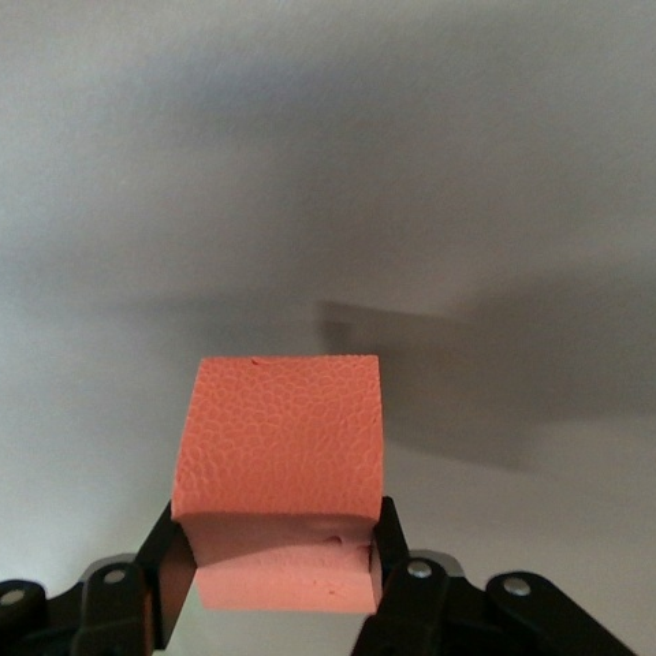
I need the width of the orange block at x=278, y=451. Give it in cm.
About 5.7 cm
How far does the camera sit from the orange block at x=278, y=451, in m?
About 0.150 m
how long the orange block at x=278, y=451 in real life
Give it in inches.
About 3.1 in
